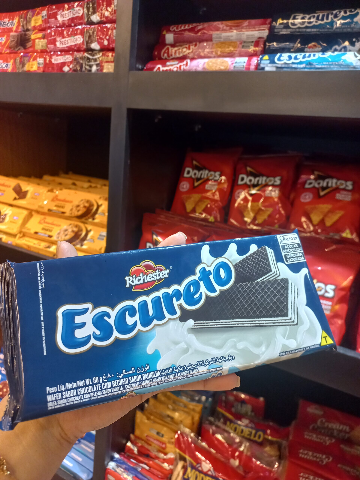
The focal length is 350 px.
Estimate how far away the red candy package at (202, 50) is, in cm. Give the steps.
Endpoints: (153, 52), (264, 47)
Real size: about 17.9 cm
Size in the image = sqrt((264 - 153)^2 + (52 - 47)^2) = 111 px
Distance from the camera = focal length * real size / size in the image = 350 * 17.9 / 111 = 56.4 cm
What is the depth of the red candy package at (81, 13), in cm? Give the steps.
Endpoints: (47, 15), (116, 9)
Real size: about 12.4 cm
Size in the image = sqrt((116 - 47)^2 + (15 - 9)^2) = 69 px
Distance from the camera = focal length * real size / size in the image = 350 * 12.4 / 69 = 62.9 cm
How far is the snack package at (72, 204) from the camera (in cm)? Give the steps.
Endpoints: (43, 196), (107, 212)
Real size: about 16.1 cm
Size in the image = sqrt((107 - 43)^2 + (212 - 196)^2) = 66 px
Distance from the camera = focal length * real size / size in the image = 350 * 16.1 / 66 = 85.4 cm
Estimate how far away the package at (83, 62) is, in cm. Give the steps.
Endpoints: (43, 61), (113, 61)
Real size: about 12.8 cm
Size in the image = 113 - 43 = 70 px
Distance from the camera = focal length * real size / size in the image = 350 * 12.8 / 70 = 64.0 cm
